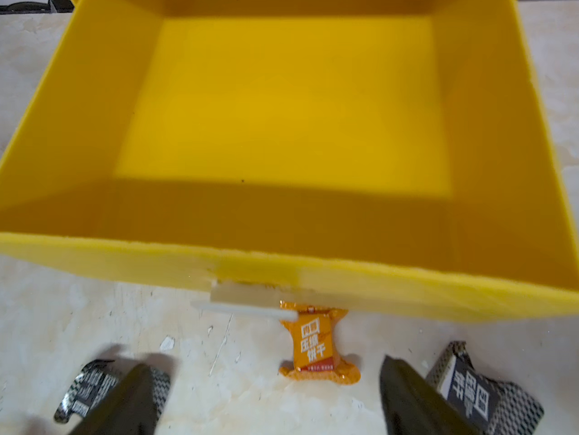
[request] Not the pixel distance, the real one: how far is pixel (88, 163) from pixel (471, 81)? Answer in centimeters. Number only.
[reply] 18.4
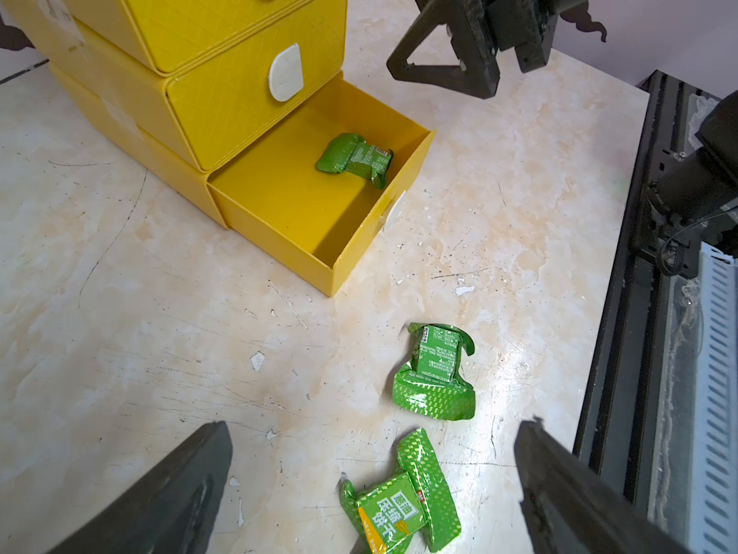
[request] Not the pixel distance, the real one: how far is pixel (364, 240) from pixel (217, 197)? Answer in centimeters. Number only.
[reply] 13.2
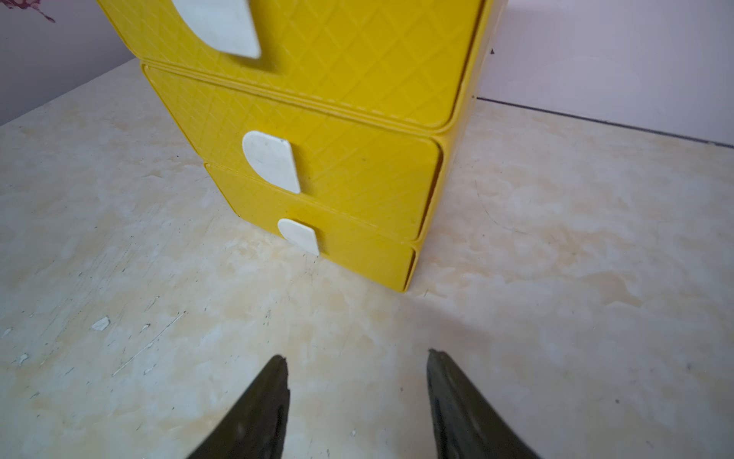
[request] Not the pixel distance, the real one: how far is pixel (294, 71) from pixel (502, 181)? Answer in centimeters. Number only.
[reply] 26.4
